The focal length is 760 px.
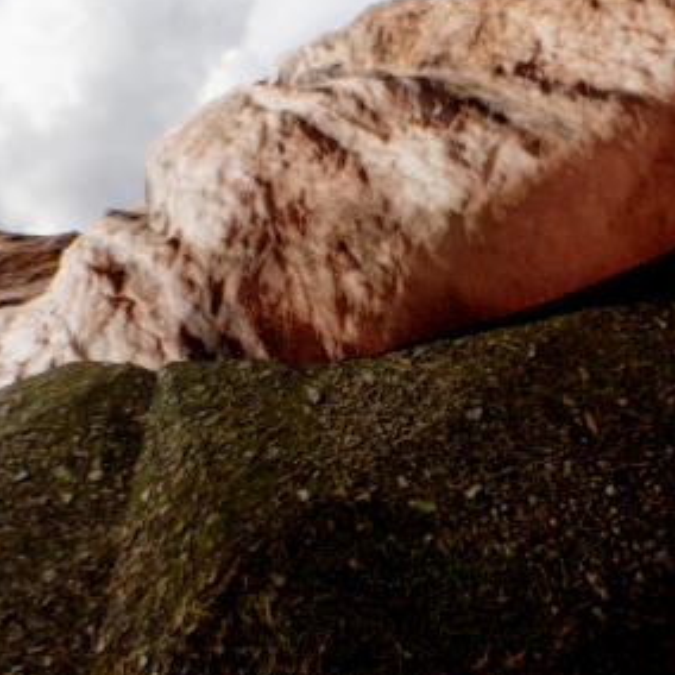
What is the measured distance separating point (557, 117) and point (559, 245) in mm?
970

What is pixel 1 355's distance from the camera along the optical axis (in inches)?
211

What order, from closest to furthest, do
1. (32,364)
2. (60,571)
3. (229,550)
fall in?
(229,550)
(60,571)
(32,364)

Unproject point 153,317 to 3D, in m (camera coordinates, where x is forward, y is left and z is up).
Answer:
(4.83, 1.09, 0.10)

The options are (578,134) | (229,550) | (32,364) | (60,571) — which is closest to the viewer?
(229,550)

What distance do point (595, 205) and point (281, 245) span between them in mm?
1850

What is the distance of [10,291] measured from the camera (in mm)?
8012

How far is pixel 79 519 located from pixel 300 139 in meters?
2.88

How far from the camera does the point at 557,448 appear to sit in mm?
3324

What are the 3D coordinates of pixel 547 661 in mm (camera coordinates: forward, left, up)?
(2568, -768, -1176)

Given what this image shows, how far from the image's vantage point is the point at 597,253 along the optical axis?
4264mm

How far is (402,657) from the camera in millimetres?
2679

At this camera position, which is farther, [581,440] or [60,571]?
[60,571]

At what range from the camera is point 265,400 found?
13.2ft

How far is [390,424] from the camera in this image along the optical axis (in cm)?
362

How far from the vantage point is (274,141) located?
5397 millimetres

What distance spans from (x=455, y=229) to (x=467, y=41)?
2.46 m

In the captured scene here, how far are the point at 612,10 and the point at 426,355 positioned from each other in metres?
3.14

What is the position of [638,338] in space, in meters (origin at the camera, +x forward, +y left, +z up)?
(3.79, -1.55, -0.01)

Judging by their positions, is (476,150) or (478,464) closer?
(478,464)

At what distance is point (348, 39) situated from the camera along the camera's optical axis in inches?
303

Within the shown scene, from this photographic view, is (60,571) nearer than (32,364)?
Yes

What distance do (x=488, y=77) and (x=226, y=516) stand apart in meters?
3.66
